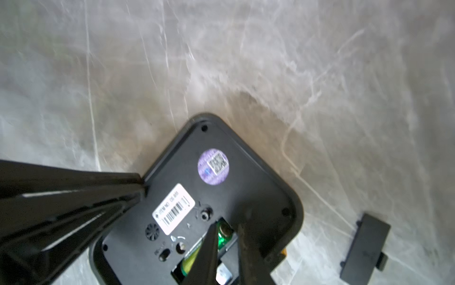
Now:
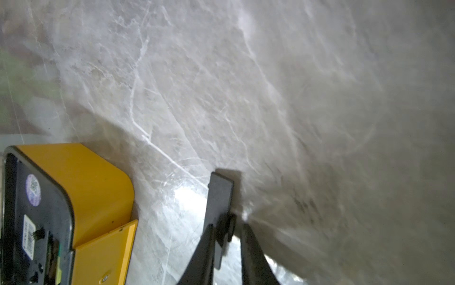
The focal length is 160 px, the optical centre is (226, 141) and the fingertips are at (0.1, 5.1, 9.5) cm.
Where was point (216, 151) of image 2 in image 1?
[366, 200]
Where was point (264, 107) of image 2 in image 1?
[414, 180]
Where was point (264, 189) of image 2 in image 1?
[401, 236]
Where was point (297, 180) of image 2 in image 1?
[428, 235]
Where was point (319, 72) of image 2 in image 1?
out of view
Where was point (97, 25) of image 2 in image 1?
[260, 55]
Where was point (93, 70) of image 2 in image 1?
[242, 92]
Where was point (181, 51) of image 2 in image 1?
[352, 115]
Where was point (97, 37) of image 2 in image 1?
[258, 67]
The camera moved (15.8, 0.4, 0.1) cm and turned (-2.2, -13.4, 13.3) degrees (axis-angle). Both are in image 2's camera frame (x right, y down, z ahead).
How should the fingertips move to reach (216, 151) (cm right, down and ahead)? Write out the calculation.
Same point in image 1: (366, 200)
Lens distortion: small
Without the rotation = (366, 200) rotated by (2.2, 13.4, -13.3) degrees = (462, 161)
Disparity in x = 462 - 216 = 246 px
Pixels from centre = 462 - 226 = 236 px
Depth = (focal length * move right - pixels from centre * move ahead) / disparity = (160 * 15.8 - 236 * 0.1) / 246 = (2528 - 23.6) / 246 = 2504.4 / 246 = 10.2 cm
Right of the camera = (x - centre x) * depth / focal length = (216 - 226) * 10.2 / 160 = -0.6 cm
Down from the camera = (y - centre y) * depth / focal length = (151 - 141) * 10.2 / 160 = 0.6 cm
From the fingertips = (right, down, depth) - fingertips = (-0.6, 0.6, 10.2) - (0.1, 5.1, 9.5) = (-0.7, -4.5, 0.7) cm
Would closing now pinch that exact spot? no
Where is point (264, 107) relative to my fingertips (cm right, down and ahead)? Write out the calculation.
Same point in image 1: (414, 180)
Lens distortion: small
Without the rotation = (414, 180) rotated by (2.2, 13.4, -13.3) degrees = (545, 120)
Disparity in x = 545 - 264 = 281 px
Pixels from centre = 545 - 226 = 319 px
Depth = (focal length * move right - pixels from centre * move ahead) / disparity = (160 * 15.8 - 319 * 0.1) / 281 = (2528 - 31.9) / 281 = 2496.1 / 281 = 8.9 cm
Right of the camera = (x - centre x) * depth / focal length = (264 - 226) * 8.9 / 160 = 2.1 cm
Down from the camera = (y - centre y) * depth / focal length = (107 - 141) * 8.9 / 160 = -1.9 cm
From the fingertips = (right, down, depth) - fingertips = (2.1, -1.9, 8.9) - (0.1, 5.1, 9.5) = (2.0, -7.0, -0.6) cm
Would closing now pinch that exact spot? no
